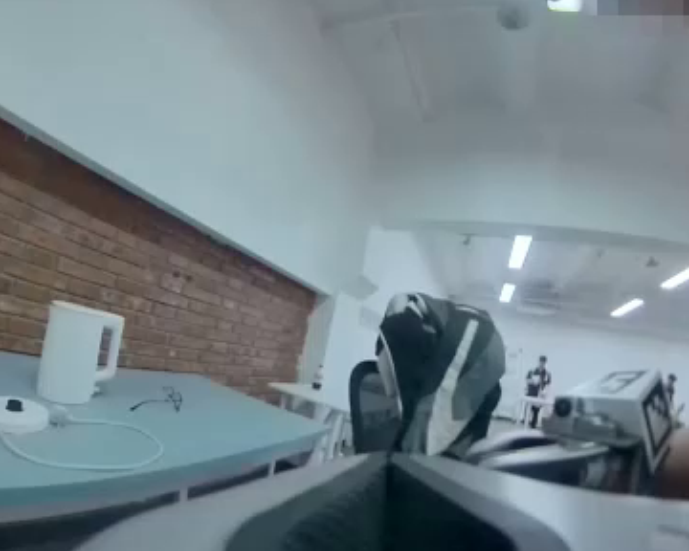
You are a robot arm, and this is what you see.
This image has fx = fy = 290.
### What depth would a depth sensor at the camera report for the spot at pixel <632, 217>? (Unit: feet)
~5.0 feet

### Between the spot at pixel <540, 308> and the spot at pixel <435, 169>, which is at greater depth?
the spot at pixel <540, 308>

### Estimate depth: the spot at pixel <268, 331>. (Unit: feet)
~6.0 feet

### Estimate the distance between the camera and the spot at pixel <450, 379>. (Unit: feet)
~2.4 feet

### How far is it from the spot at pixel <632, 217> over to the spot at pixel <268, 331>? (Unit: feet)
~8.9 feet

